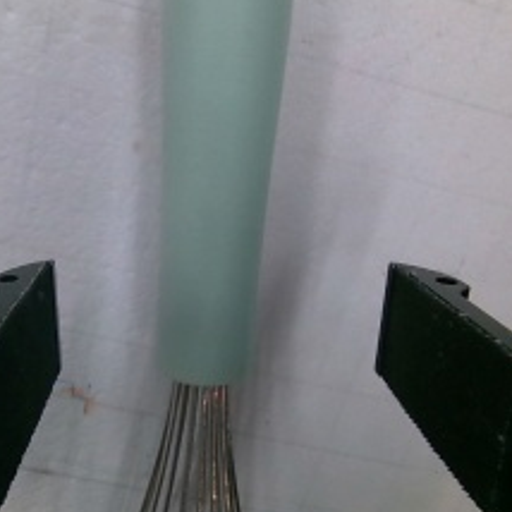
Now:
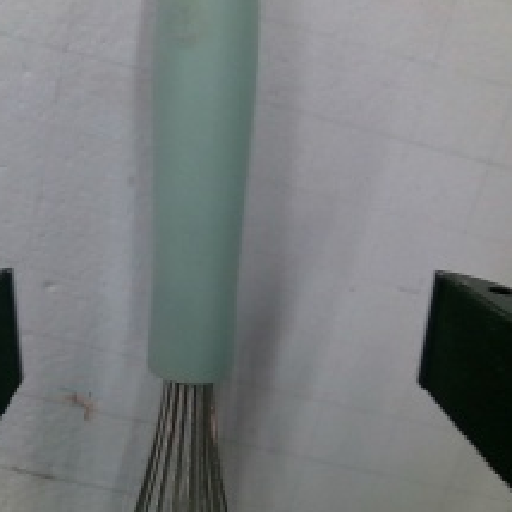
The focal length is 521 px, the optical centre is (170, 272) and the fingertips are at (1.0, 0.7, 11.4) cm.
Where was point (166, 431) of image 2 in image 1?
[175, 429]
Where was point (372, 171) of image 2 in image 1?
[415, 136]
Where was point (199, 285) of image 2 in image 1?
[219, 275]
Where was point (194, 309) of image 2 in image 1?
[210, 306]
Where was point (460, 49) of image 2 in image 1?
out of view
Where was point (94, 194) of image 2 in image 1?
[93, 162]
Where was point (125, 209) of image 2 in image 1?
[129, 180]
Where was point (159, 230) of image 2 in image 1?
[172, 209]
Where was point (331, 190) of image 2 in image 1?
[367, 158]
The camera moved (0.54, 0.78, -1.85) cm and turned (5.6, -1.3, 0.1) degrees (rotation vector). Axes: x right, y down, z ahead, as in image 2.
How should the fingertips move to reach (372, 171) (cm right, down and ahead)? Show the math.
Same point in image 1: (415, 136)
Lens distortion: small
With the camera's turn undone = (415, 136) rotated by (-5.6, 1.3, -0.1) degrees = (424, 188)
Disparity in x = 424 - 372 = 52 px
Pixels from centre = 424 - 170 = 254 px
Depth = (focal length · move right - pixels from centre · move ahead) / disparity = (521 · 0.54 - 254 · (-1.85)) / 52 = (281.34 - (-469.9)) / 52 = 751.24 / 52 = 14.4 cm
Right of the camera = (x - centre x) · depth / focal length = (372 - 170) · 14.4 / 521 = 5.6 cm
Down from the camera = (y - centre y) · depth / focal length = (171 - 272) · 14.4 / 521 = -2.8 cm
Offset = (right, down, depth) - fingertips = (5.6, -2.8, 14.4) - (1.0, 0.7, 11.4) = (4.6, -3.5, 3.0) cm
Between the fingers? no
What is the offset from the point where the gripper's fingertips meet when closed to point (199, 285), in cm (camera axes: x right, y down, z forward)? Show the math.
Same point in image 1: (219, 275)
Lens distortion: small
With the camera's turn undone = (219, 275) rotated by (-5.6, 1.3, -0.1) degrees = (231, 326)
Disparity in y = 326 - 285 = 41 px
Pixels from centre = 326 - 272 = 54 px
Depth = (focal length · move down - pixels from centre · move ahead) / disparity = (521 · 0.78 - 54 · (-1.85)) / 41 = (406.38 - (-99.9)) / 41 = 506.28 / 41 = 12.3 cm
Right of the camera = (x - centre x) · depth / focal length = (199 - 170) · 12.3 / 521 = 0.7 cm
Down from the camera = (y - centre y) · depth / focal length = (285 - 272) · 12.3 / 521 = 0.3 cm
Offset = (right, down, depth) - fingertips = (0.7, 0.3, 12.3) - (1.0, 0.7, 11.4) = (-0.3, -0.4, 0.9) cm
Between the fingers? maybe
